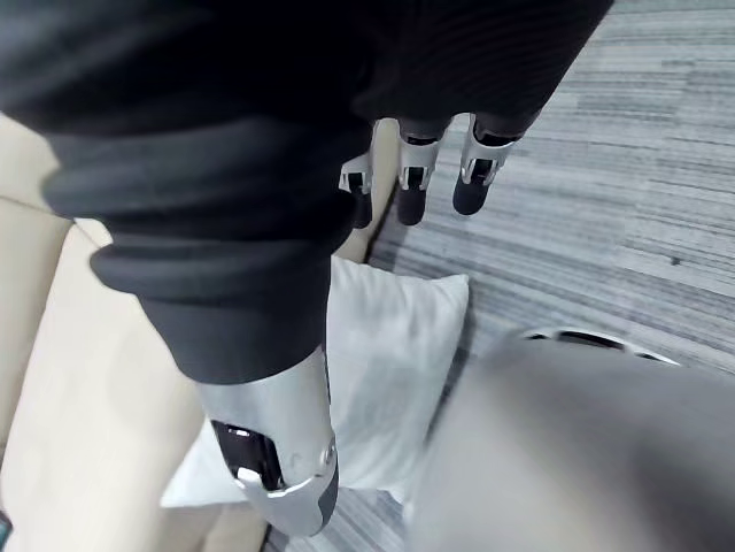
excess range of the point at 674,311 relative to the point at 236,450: 369 mm
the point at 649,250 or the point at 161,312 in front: the point at 161,312
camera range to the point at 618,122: 520 mm
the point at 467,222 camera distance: 616 mm
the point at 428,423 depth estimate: 570 mm
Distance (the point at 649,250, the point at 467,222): 257 mm
